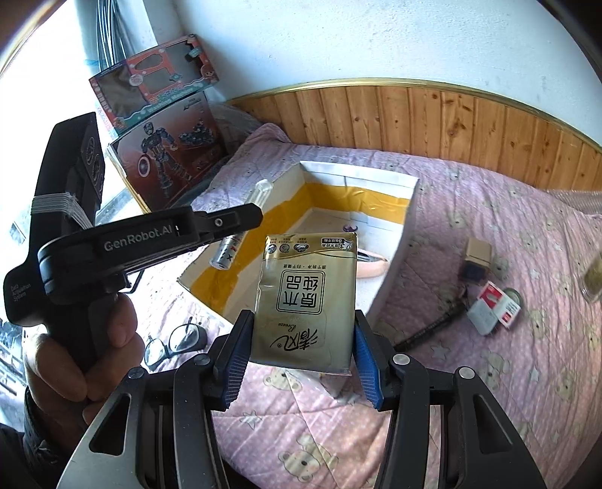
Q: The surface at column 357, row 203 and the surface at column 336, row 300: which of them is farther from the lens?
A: The surface at column 357, row 203.
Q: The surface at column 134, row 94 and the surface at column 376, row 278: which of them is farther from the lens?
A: The surface at column 134, row 94.
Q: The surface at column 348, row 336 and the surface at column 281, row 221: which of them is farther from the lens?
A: The surface at column 281, row 221.
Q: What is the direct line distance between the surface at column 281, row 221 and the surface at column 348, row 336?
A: 33.8 cm.
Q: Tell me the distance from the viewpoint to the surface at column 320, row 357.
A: 9.9 cm.
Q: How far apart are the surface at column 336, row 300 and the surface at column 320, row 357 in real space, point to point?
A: 2.8 cm.
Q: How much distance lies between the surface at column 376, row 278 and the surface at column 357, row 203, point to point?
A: 14.5 cm.
